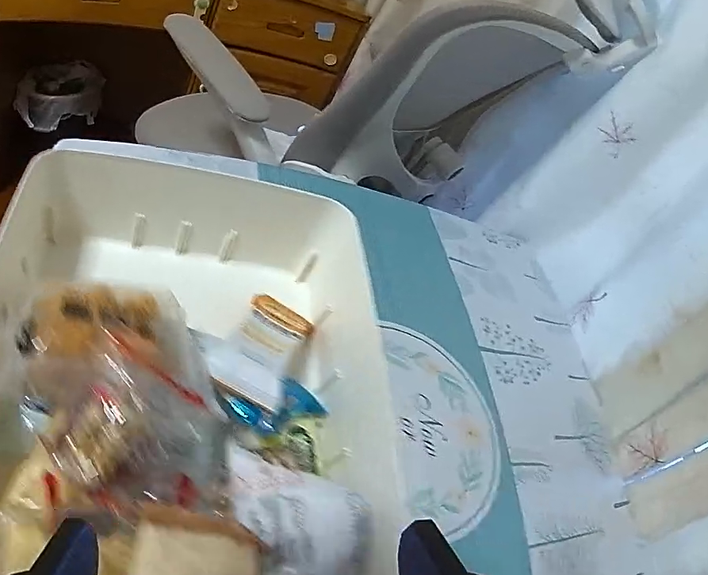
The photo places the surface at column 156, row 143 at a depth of 80 cm.
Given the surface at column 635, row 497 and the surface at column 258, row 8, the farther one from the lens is the surface at column 258, row 8.
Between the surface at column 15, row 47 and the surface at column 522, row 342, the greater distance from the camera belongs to the surface at column 15, row 47.
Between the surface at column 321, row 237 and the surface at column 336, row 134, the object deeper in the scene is the surface at column 336, row 134.
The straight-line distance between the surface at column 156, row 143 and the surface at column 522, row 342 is 68 cm.
